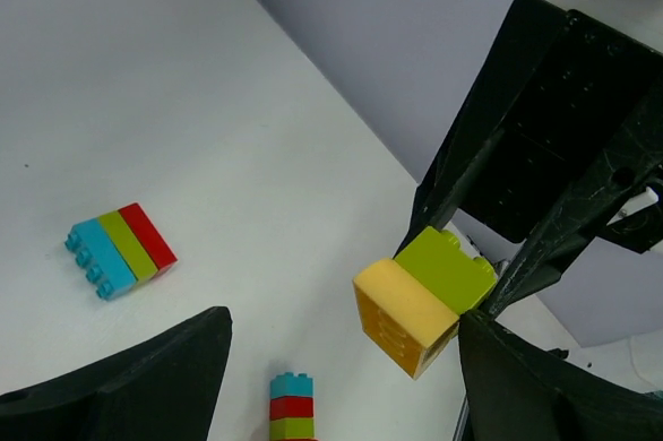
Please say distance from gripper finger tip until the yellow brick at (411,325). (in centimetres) 2.4 centimetres away.
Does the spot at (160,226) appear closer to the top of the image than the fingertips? Yes.
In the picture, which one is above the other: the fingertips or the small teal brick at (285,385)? The fingertips appear above the small teal brick at (285,385) in the picture.
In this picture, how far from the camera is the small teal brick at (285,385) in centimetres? Close to 42.5 centimetres.
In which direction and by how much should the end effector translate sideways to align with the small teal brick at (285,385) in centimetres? It comes to 6.4 centimetres to the left.
